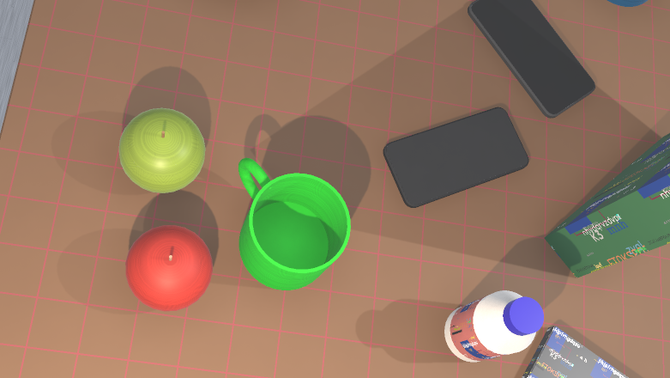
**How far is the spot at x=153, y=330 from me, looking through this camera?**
around 0.684 m

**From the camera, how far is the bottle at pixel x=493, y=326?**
around 0.655 m

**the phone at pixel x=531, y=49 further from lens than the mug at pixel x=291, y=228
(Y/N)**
Y

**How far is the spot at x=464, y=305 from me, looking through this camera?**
around 0.734 m

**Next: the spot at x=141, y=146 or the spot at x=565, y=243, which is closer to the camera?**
the spot at x=141, y=146

